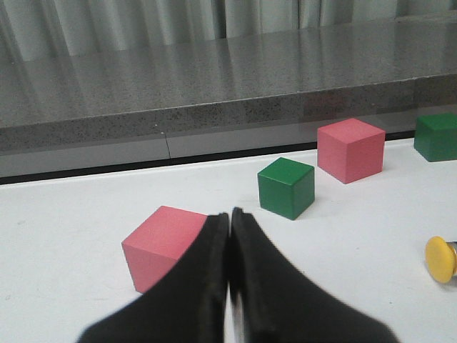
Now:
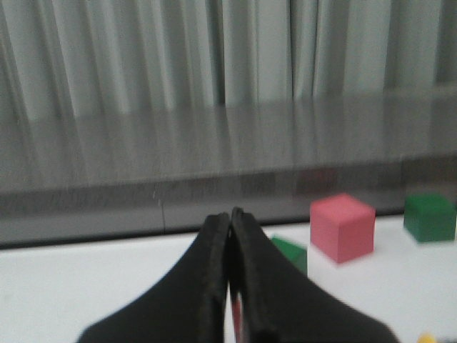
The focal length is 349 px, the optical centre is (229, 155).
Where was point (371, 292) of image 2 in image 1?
[378, 211]
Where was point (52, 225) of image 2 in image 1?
[56, 159]
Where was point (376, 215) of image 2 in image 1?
[386, 137]
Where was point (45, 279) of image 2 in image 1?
[54, 209]
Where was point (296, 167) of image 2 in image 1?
[303, 92]
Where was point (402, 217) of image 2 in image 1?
[413, 138]
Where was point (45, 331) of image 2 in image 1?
[57, 256]
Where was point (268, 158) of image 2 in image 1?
[273, 85]
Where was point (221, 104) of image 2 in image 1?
[223, 38]
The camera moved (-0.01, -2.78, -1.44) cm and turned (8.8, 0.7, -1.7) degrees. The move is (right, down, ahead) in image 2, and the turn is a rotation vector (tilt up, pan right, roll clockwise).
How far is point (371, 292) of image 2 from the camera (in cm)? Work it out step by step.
Same point in image 1: (378, 211)
Lens distortion: small
Corrected for the turn = (378, 211) rotated by (-8.8, -0.7, 1.7) degrees = (376, 272)
Disparity in y = 272 − 292 = -20 px
Pixels from centre = 272 − 155 = 117 px
Depth = (focal length × move down − pixels from centre × move ahead) ÷ disparity = (349 × (-2.78) − 117 × (-1.44)) ÷ (-20) = (-970.22 − (-168.48)) ÷ (-20) = -801.74 ÷ (-20) = 40.1 cm
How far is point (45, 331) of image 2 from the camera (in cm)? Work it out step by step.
Same point in image 1: (57, 256)
Lens distortion: small
Corrected for the turn = (57, 256) rotated by (-8.8, -0.7, 1.7) degrees = (37, 312)
Disparity in y = 312 − 331 = -19 px
Pixels from centre = 312 − 155 = 157 px
Depth = (focal length × move down − pixels from centre × move ahead) ÷ disparity = (349 × (-2.78) − 157 × (-1.44)) ÷ (-19) = (-970.22 − (-226.08)) ÷ (-19) = -744.14 ÷ (-19) = 39.2 cm
